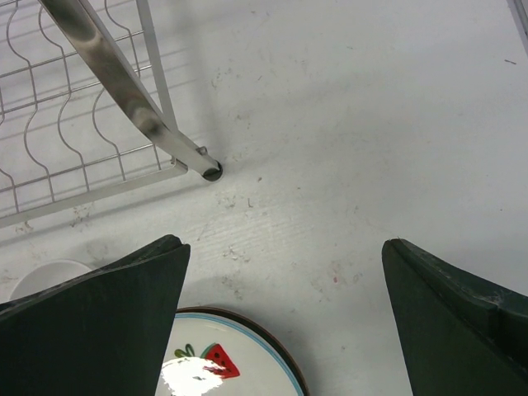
- Need the left-right offset of the strawberry plate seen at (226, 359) wrt the fingertips. A rough figure will do. Answer in a sentence.
- Lining my fingers up with the strawberry plate takes a sideways move of 0.05 metres to the left.
- If I'm looking through this camera, how far away is the strawberry plate? A rough figure will do. Answer in a sentence.
- Relative to the camera, the strawberry plate sits at a depth of 0.30 metres.
